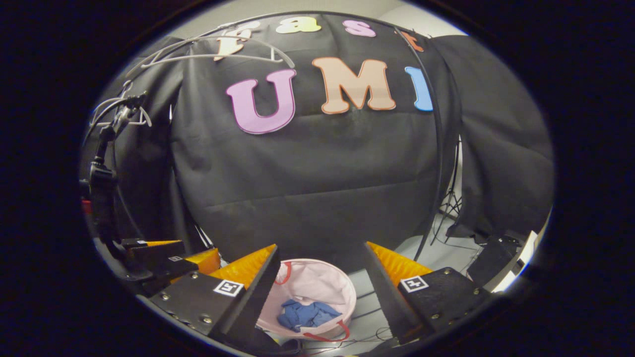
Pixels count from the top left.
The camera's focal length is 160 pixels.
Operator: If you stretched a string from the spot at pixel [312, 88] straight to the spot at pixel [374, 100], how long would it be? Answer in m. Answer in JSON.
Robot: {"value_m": 0.258}
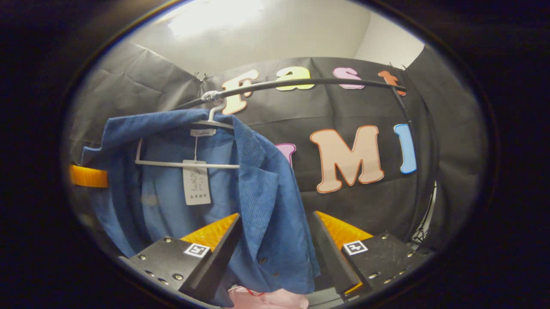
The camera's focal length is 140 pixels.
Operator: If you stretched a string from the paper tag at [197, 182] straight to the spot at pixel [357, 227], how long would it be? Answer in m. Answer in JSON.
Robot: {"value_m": 0.669}
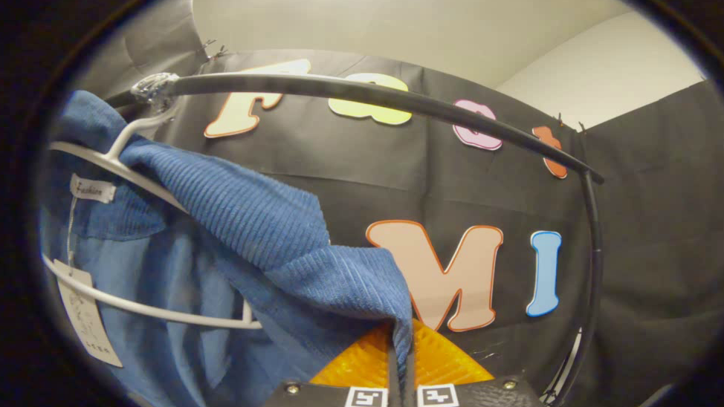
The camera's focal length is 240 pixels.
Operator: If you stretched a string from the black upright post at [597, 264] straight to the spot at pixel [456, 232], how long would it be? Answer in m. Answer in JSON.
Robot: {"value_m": 0.348}
